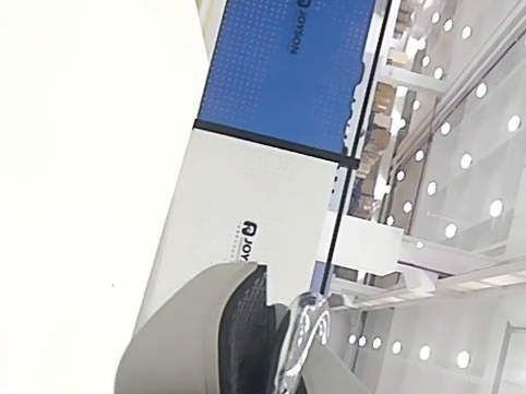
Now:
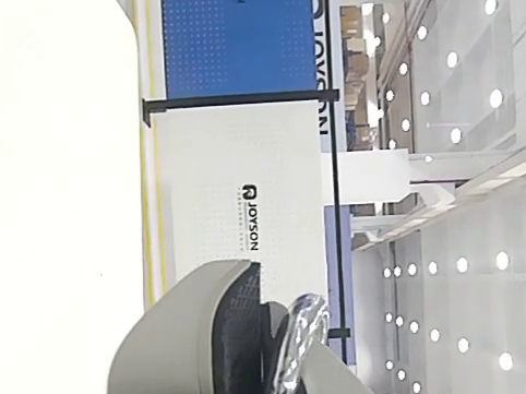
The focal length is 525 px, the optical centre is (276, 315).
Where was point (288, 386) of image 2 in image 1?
moved
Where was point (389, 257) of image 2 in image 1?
[358, 325]
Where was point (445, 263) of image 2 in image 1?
[409, 346]
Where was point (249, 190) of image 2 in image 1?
[249, 226]
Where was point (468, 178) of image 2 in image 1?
[452, 273]
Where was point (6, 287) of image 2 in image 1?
[37, 285]
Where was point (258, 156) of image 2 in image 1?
[265, 197]
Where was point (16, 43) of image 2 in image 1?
[117, 61]
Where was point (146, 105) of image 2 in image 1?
hidden
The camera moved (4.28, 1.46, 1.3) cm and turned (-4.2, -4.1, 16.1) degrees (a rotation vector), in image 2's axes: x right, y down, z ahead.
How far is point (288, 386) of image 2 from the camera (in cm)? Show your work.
Same point in image 1: it moved, so can't triangulate
Depth by eye: about 11.1 cm
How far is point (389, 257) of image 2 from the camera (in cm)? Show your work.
Same point in image 1: (358, 325)
Lens distortion: small
With the camera's turn undone = (358, 325) rotated by (4.2, 4.1, -16.1) degrees = (391, 258)
Disparity in x = 391 - 389 = 2 px, too small to triangulate
Depth by eye: about 664.1 cm
